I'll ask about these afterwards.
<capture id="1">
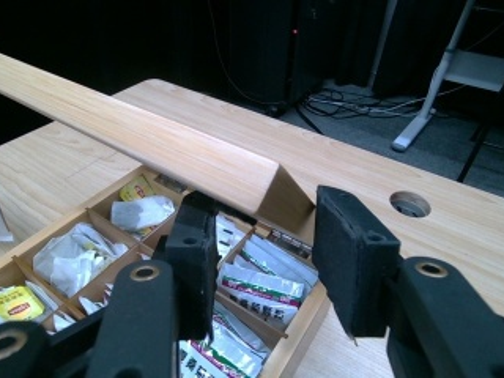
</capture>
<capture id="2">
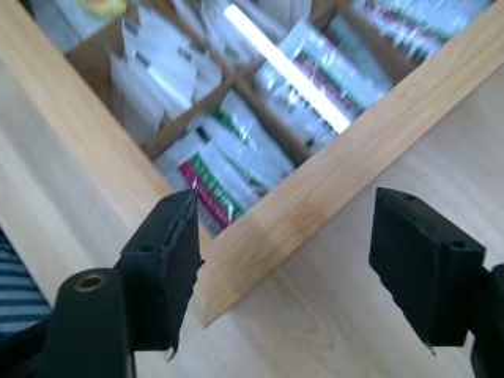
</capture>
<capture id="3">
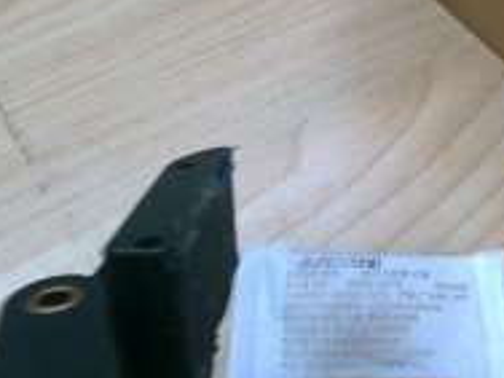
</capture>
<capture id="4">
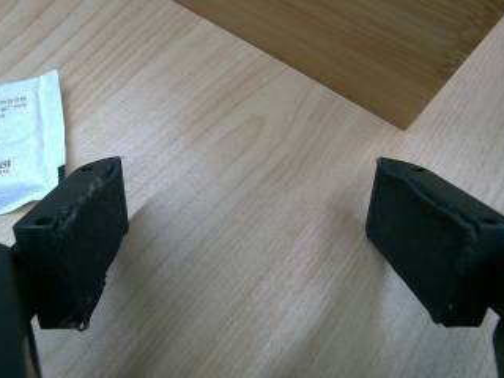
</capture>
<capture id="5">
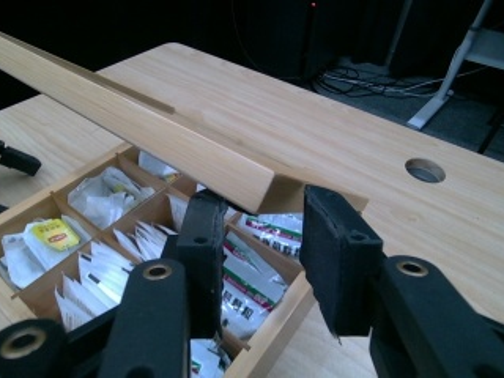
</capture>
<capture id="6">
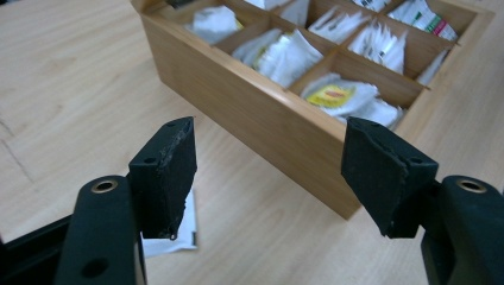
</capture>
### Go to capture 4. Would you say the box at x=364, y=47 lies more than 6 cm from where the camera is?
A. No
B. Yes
B

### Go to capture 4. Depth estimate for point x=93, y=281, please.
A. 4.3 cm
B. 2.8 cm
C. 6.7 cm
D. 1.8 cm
C

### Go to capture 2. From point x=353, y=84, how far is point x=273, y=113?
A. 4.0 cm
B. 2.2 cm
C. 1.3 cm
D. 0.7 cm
A

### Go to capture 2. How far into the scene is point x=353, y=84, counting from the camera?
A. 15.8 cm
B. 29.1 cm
A

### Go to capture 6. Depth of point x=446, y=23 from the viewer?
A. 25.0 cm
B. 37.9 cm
A

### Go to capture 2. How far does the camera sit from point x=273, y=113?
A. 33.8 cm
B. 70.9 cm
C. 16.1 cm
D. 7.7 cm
C

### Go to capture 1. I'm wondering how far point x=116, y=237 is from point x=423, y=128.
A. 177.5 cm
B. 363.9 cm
A

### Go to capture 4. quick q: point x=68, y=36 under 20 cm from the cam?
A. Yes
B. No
A

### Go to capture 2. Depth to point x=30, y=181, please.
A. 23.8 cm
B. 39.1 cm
A

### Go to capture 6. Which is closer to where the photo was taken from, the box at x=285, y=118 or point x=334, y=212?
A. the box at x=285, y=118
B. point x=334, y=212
A

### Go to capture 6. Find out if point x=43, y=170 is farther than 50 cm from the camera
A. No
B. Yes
A

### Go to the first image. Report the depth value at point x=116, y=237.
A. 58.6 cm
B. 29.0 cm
B

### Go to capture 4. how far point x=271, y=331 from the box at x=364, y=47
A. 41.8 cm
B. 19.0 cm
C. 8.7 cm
C

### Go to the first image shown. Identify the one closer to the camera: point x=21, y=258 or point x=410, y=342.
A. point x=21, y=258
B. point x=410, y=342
B

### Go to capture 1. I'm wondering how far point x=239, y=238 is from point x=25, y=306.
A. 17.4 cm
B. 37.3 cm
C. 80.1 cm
A

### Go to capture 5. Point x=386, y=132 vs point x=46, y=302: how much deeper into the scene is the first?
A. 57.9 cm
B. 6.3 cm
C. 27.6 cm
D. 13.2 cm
C

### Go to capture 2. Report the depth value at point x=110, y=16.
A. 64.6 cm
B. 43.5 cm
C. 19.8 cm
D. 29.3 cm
C

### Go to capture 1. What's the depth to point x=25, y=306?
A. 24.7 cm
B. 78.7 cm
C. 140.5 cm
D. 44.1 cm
A

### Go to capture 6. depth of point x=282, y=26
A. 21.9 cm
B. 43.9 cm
A

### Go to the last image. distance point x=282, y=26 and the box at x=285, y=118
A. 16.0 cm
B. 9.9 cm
B

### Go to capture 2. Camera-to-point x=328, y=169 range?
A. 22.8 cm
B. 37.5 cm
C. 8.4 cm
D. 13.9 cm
D

